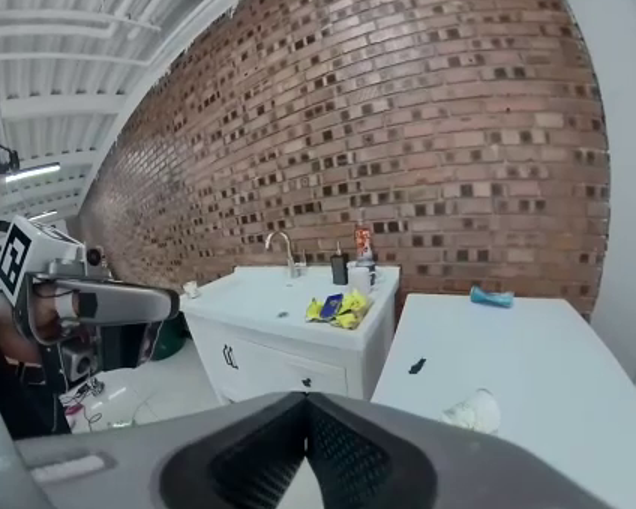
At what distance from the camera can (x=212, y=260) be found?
5.087 feet

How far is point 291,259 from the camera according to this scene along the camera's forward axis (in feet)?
3.691

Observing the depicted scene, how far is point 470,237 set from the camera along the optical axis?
0.777 meters

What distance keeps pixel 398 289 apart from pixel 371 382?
0.439 metres

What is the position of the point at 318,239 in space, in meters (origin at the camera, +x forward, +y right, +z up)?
(1.099, 0.004, 0.073)

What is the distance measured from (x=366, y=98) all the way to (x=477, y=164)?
1.611 ft

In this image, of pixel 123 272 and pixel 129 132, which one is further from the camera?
pixel 123 272

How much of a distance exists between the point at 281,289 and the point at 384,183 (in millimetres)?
646

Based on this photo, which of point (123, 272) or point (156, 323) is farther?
point (123, 272)

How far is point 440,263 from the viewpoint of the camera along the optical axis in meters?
0.855

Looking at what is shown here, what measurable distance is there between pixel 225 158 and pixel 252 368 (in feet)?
3.803

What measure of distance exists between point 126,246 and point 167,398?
227.3cm

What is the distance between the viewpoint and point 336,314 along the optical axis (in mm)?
669

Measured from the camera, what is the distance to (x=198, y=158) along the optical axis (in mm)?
1367

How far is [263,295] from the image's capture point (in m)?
1.011

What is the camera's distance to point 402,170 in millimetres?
841

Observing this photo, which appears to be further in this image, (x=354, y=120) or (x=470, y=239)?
(x=354, y=120)

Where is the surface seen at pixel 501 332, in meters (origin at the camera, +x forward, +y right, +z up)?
(0.500, 0.500, -0.198)

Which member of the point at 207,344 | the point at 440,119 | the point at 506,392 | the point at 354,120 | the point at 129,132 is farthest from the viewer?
the point at 129,132

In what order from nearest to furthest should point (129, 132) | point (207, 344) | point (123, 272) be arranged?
1. point (207, 344)
2. point (129, 132)
3. point (123, 272)

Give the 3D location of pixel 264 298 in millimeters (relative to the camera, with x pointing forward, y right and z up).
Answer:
(975, -236, -191)

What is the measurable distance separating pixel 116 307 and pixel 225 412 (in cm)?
12.9

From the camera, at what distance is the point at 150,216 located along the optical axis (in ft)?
6.249
